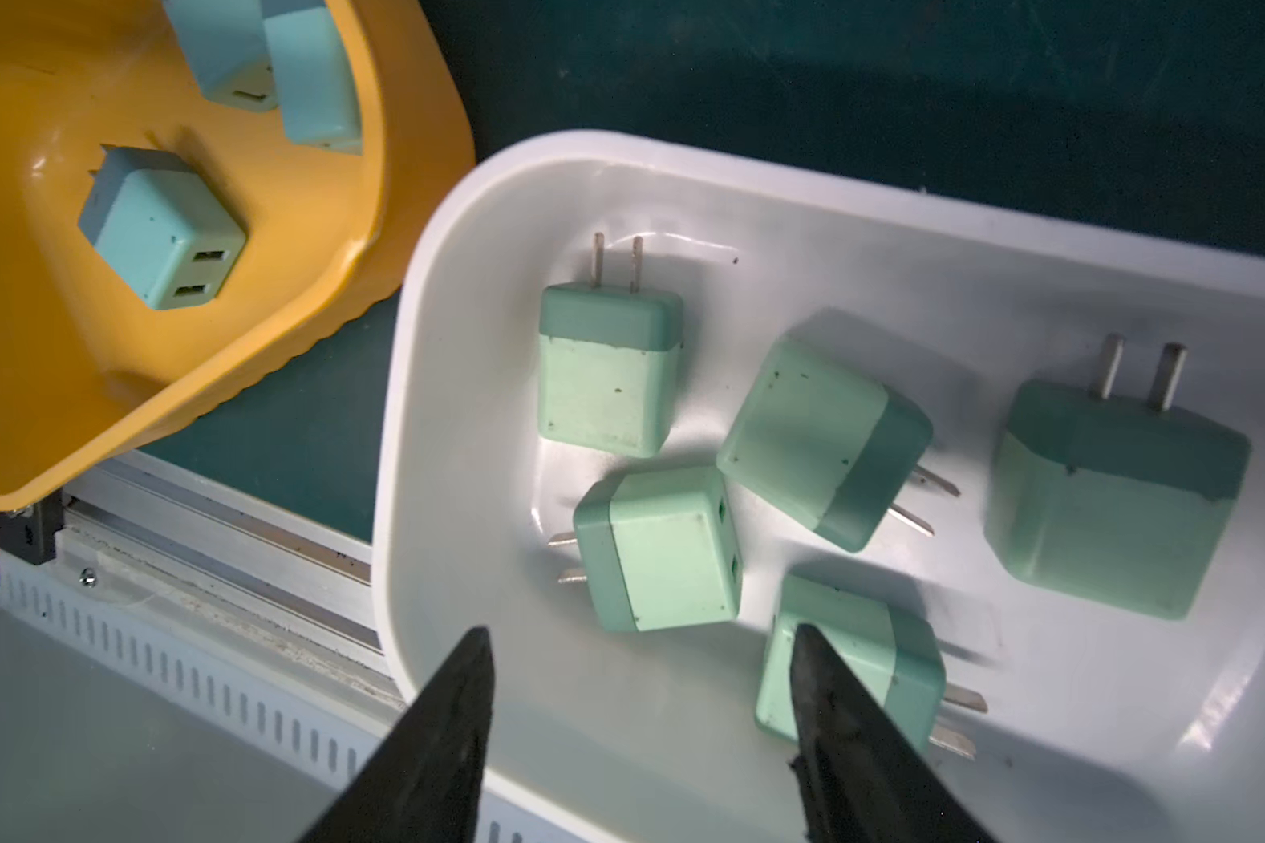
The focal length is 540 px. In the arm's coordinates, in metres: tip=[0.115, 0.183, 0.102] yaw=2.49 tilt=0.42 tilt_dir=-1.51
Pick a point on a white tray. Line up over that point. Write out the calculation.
White tray: at (1199, 739)
Spot straight below the gripper: (697, 510)
Gap right in the image ≈ 0.141 m
Gap up in the image ≈ -0.057 m
Image right, in the arm's axes = (cos(yaw), sin(yaw)) = (cos(2.49), sin(2.49)) = (-0.795, 0.606)
Image up, in the arm's axes = (-sin(yaw), cos(yaw)) = (-0.606, -0.795)
Move = gap right × image right + gap up × image up = 0.141 × (-0.795, 0.606) + (-0.057) × (-0.606, -0.795) = (-0.078, 0.131) m
Target = tip + move = (0.115, 0.183) + (-0.078, 0.131) = (0.037, 0.314) m
Distance to move = √((-0.078)² + 0.131²) = 0.152 m
Already lined up (within 0.02 m)? 0.152 ≥ 0.02, so no
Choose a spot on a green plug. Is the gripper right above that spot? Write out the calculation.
Green plug: at (1119, 476)
Spot straight below the gripper: (697, 510)
Gap right in the image ≈ 0.101 m
Gap up in the image ≈ 0.021 m
Image right, in the arm's axes = (cos(yaw), sin(yaw)) = (cos(2.49), sin(2.49)) = (-0.795, 0.606)
Image up, in the arm's axes = (-sin(yaw), cos(yaw)) = (-0.606, -0.795)
Move = gap right × image right + gap up × image up = 0.101 × (-0.795, 0.606) + 0.021 × (-0.606, -0.795) = (-0.093, 0.045) m
Target = tip + move = (0.115, 0.183) + (-0.093, 0.045) = (0.022, 0.228) m
Distance to move = √((-0.093)² + 0.045²) = 0.103 m
Lined up (within 0.02 m)? 0.103 ≥ 0.02, so no
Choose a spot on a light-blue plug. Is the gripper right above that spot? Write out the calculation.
Light-blue plug: at (311, 68)
Spot straight below the gripper: (697, 510)
Gap right in the image ≈ -0.115 m
Gap up in the image ≈ 0.120 m
Image right, in the arm's axes = (cos(yaw), sin(yaw)) = (cos(2.49), sin(2.49)) = (-0.795, 0.606)
Image up, in the arm's axes = (-sin(yaw), cos(yaw)) = (-0.606, -0.795)
Move = gap right × image right + gap up × image up = -0.115 × (-0.795, 0.606) + 0.120 × (-0.606, -0.795) = (0.019, -0.165) m
Target = tip + move = (0.115, 0.183) + (0.019, -0.165) = (0.134, 0.018) m
Distance to move = √(0.019² + (-0.165)²) = 0.166 m
Lined up (within 0.02 m)? 0.166 ≥ 0.02, so no
